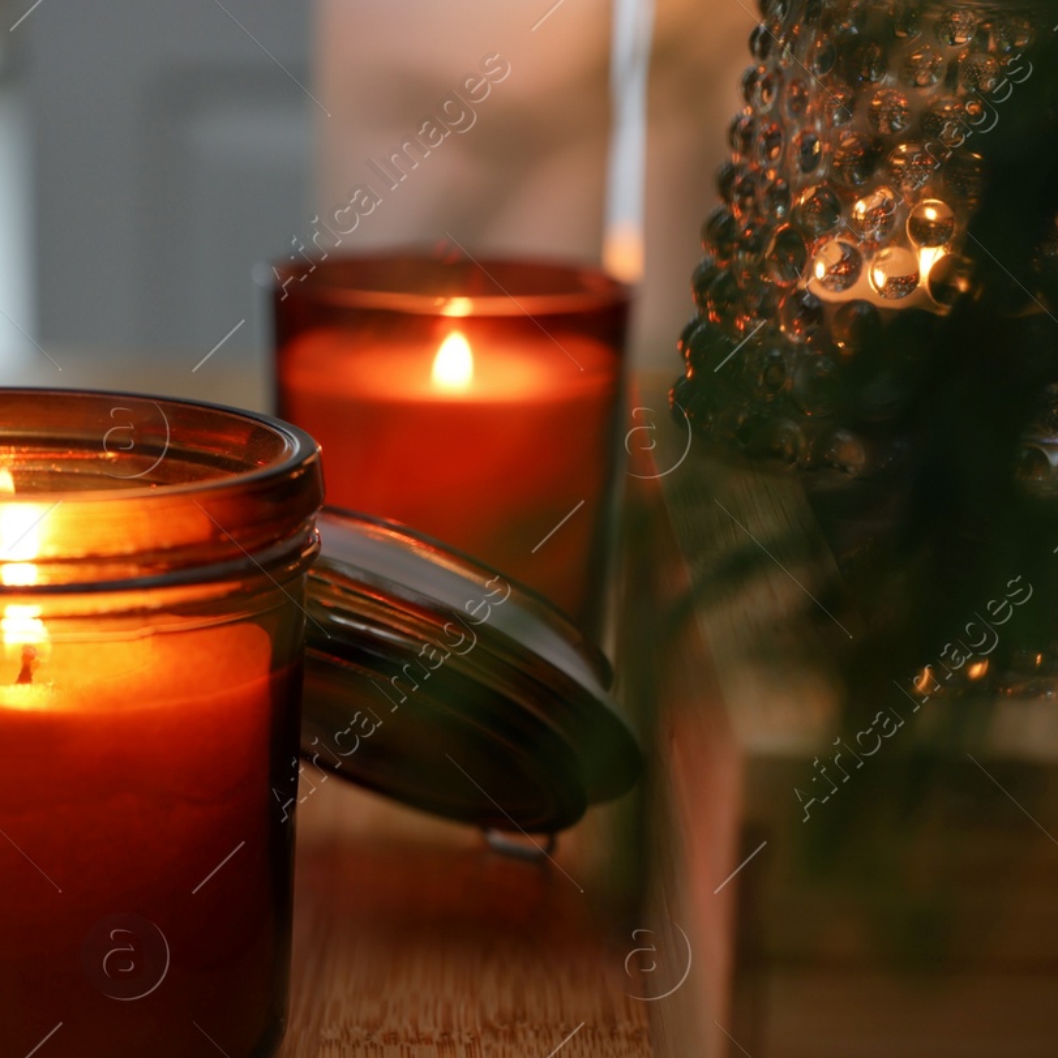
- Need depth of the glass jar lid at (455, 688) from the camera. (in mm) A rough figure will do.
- 466 mm
